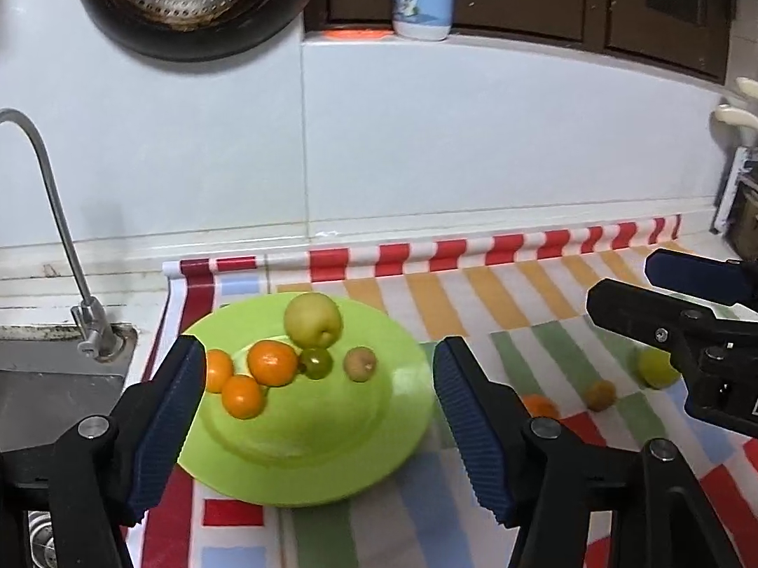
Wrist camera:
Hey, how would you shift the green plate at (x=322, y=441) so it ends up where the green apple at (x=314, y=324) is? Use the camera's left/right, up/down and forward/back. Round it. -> left 1 cm, up 8 cm, forward 6 cm
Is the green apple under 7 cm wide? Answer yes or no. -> yes
